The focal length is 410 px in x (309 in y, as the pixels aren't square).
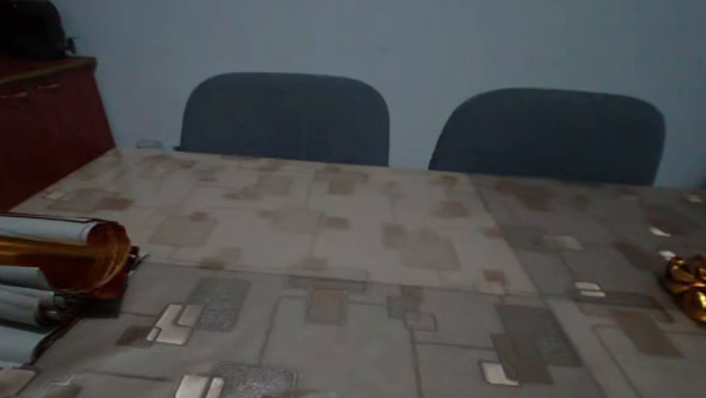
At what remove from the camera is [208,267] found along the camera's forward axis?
16.63 inches

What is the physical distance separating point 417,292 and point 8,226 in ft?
1.31

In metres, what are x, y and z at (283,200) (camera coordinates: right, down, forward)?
(-0.104, 0.004, 0.600)

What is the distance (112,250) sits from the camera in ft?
1.23

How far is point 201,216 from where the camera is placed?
1.740 feet

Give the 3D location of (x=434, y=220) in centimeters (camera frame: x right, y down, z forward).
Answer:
(11.0, 4.3, 58.9)

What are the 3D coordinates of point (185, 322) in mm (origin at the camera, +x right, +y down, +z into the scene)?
(-151, 146, 337)

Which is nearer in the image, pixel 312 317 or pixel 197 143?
pixel 312 317

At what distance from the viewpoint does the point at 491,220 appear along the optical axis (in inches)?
23.77

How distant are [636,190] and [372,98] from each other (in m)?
0.51

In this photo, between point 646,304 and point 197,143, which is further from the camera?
point 197,143

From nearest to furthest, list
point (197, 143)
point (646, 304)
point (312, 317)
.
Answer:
point (312, 317) < point (646, 304) < point (197, 143)

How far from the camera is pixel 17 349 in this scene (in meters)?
0.28

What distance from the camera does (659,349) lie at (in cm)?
38.7

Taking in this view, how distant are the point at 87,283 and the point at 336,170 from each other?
480 millimetres

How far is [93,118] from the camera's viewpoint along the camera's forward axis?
1.51 meters

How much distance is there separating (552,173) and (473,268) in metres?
0.41

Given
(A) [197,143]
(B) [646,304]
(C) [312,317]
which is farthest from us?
(A) [197,143]

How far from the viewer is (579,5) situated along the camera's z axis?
1313 mm

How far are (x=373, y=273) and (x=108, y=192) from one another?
41.8cm

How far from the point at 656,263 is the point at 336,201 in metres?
0.41

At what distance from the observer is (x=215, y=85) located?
768 mm
